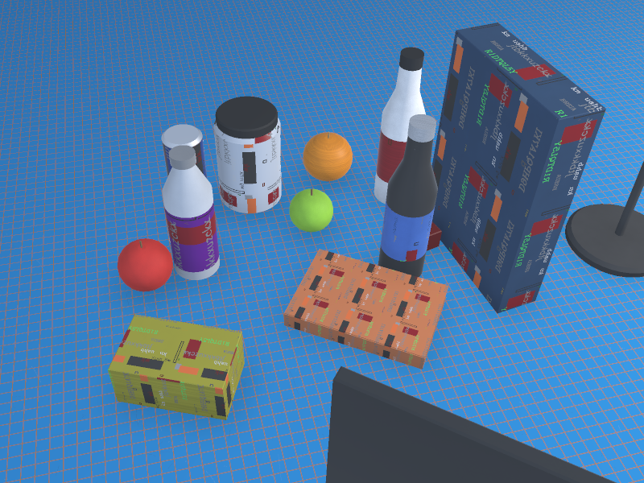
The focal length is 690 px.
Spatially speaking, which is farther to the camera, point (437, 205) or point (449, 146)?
point (437, 205)

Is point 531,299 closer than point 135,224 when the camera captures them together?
Yes

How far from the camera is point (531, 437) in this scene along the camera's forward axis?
2.455 ft

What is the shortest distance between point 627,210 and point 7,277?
0.82 m

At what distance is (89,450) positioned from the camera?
72.2 centimetres

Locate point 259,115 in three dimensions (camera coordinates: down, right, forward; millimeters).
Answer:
(-167, -83, 917)

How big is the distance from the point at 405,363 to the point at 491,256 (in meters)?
0.17

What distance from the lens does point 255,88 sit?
123.7 cm

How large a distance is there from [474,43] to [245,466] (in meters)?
0.52

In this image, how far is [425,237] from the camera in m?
0.86

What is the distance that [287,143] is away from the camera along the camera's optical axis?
3.674 ft

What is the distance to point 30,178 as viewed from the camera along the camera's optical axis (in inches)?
40.86

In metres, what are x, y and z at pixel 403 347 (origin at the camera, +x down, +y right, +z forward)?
(0.123, 0.095, 0.803)

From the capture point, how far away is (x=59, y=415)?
751 millimetres

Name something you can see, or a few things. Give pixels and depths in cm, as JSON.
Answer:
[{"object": "bottle", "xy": [190, 216], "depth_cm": 82.3}, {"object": "box", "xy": [508, 161], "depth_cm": 76.6}]

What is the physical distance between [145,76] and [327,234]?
1.717 ft

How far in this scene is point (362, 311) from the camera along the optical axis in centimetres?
83.9
